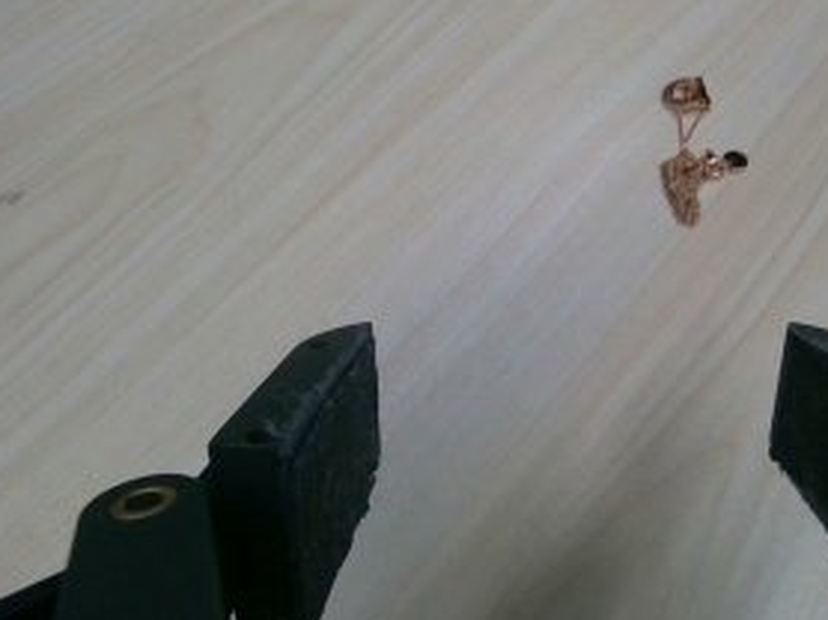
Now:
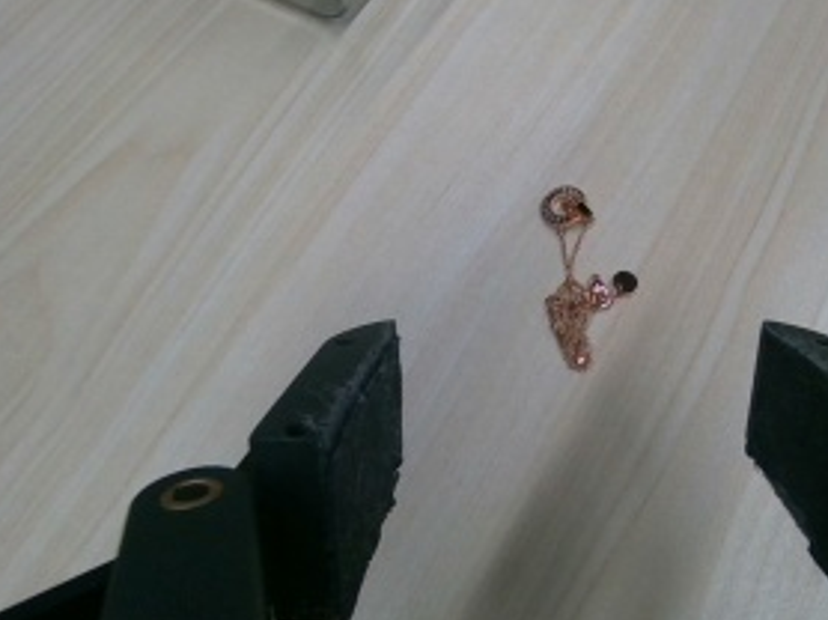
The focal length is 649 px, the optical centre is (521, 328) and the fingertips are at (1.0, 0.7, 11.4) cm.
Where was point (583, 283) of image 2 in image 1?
[697, 155]
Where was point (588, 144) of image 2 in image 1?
[710, 50]
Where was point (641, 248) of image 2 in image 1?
[754, 135]
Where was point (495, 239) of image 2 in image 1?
[618, 113]
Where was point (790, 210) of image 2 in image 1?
out of view
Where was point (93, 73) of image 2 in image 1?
out of view
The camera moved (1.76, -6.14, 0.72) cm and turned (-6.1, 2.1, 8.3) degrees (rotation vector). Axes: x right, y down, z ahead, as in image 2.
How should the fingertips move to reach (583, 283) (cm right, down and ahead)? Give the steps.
In image 1: (697, 155)
Lens distortion: small
Without the rotation = (697, 155) rotated by (6.1, -2.1, -8.3) degrees = (645, 58)
Parallax in y = 58 - 283 = -225 px
Pixels from centre = 58 - 328 = -270 px
Depth = (focal length · move down - pixels from centre · move ahead) / parallax = (649 · (-6.14) - (-270) · 0.72) / (-225) = (-3984.86 - (-194.4)) / (-225) = -3790.46 / (-225) = 16.8 cm
Right of the camera = (x - centre x) · depth / focal length = (583 - 521) · 16.8 / 649 = 1.6 cm
Down from the camera = (y - centre y) · depth / focal length = (283 - 328) · 16.8 / 649 = -1.2 cm
Offset = (right, down, depth) - fingertips = (1.6, -1.2, 16.8) - (1.0, 0.7, 11.4) = (0.6, -1.9, 5.4) cm
Would closing now pinch that exact spot? no
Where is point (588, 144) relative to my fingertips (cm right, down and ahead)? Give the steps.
In image 1: (710, 50)
Lens distortion: small
Without the rotation = (710, 50) rotated by (6.1, -2.1, -8.3) degrees = (645, -57)
Parallax in y = -57 - 144 = -201 px
Pixels from centre = -57 - 328 = -385 px
Depth = (focal length · move down - pixels from centre · move ahead) / parallax = (649 · (-6.14) - (-385) · 0.72) / (-201) = (-3984.86 - (-277.2)) / (-201) = -3707.66 / (-201) = 18.4 cm
Right of the camera = (x - centre x) · depth / focal length = (588 - 521) · 18.4 / 649 = 1.9 cm
Down from the camera = (y - centre y) · depth / focal length = (144 - 328) · 18.4 / 649 = -5.2 cm
Offset = (right, down, depth) - fingertips = (1.9, -5.2, 18.4) - (1.0, 0.7, 11.4) = (0.9, -5.9, 7.0) cm
Would closing now pinch that exact spot? no
